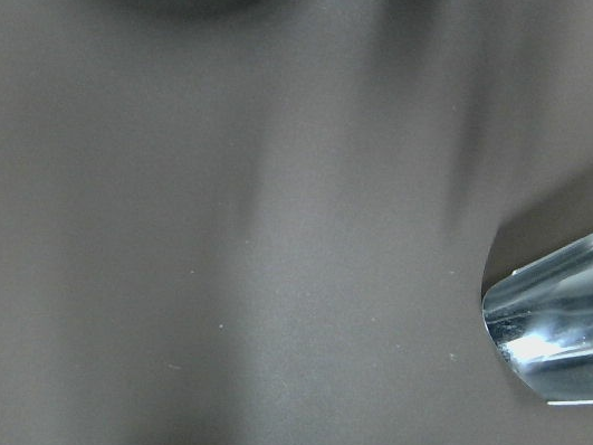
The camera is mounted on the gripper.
- From pixel (497, 302), how far is pixel (208, 211)?
Options: 76 millimeters | 142 millimeters
- 142 millimeters
- Say how far pixel (93, 366) is from pixel (255, 13).
Options: 101 millimeters | 347 millimeters | 187 millimeters | 55 millimeters
- 187 millimeters
- How far does the camera sit from pixel (93, 366)?
Options: 131 millimeters | 262 millimeters
- 262 millimeters
- Along the viewing direction, how far away is pixel (394, 346)?
Options: 148 millimeters | 255 millimeters | 754 millimeters | 438 millimeters
- 255 millimeters
- What's the depth to pixel (255, 13)?
Options: 328 millimeters | 223 millimeters
- 223 millimeters
- Straight-line distance, pixel (465, 142) to pixel (394, 346)?
Options: 448 millimeters | 215 millimeters | 933 millimeters | 103 millimeters
- 103 millimeters
- Where along the depth axis is pixel (465, 142), counting from the camera?
Options: 232 millimeters | 75 millimeters | 132 millimeters
- 232 millimeters
